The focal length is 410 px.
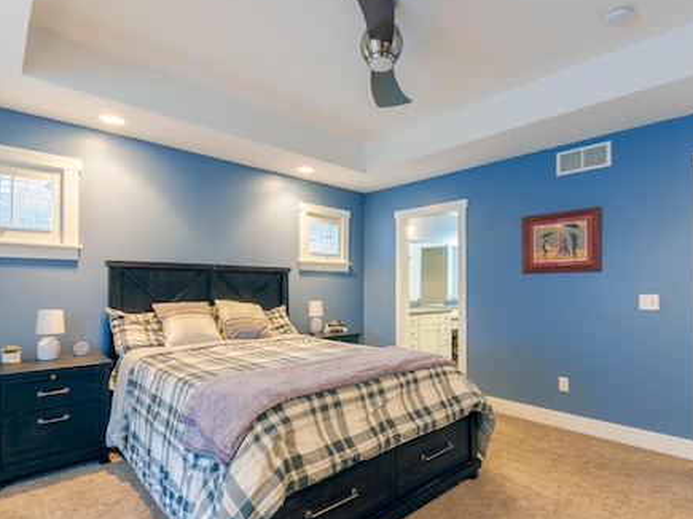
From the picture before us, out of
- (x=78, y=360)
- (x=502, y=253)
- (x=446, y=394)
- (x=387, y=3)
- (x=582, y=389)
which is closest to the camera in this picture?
(x=387, y=3)

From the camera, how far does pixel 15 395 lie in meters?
2.51

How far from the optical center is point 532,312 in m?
3.84

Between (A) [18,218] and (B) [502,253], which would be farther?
(B) [502,253]

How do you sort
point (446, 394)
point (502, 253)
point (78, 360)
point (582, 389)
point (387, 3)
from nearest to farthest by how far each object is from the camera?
point (387, 3) → point (446, 394) → point (78, 360) → point (582, 389) → point (502, 253)

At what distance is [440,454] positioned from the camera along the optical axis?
234 centimetres

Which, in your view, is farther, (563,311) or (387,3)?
(563,311)

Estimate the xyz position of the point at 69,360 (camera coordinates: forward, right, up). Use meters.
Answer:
(2.90, -1.98, -0.74)

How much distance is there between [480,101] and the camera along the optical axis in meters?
3.56

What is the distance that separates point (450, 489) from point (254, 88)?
3.25 metres

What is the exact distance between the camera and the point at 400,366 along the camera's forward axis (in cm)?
236

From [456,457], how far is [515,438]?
1.10 meters

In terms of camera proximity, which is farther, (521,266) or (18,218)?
(521,266)

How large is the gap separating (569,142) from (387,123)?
1648mm

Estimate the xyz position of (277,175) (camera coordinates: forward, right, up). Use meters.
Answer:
(4.61, -0.75, 0.91)

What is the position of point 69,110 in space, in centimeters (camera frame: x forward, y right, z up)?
(308, -201, 106)

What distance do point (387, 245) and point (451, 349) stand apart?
7.53 ft

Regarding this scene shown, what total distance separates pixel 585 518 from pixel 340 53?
3.19m

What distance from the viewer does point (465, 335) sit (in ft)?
14.2

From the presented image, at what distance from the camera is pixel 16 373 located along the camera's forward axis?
2494 mm

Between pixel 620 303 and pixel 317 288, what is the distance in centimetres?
308

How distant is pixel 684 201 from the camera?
9.99 ft

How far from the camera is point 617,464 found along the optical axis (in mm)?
2768
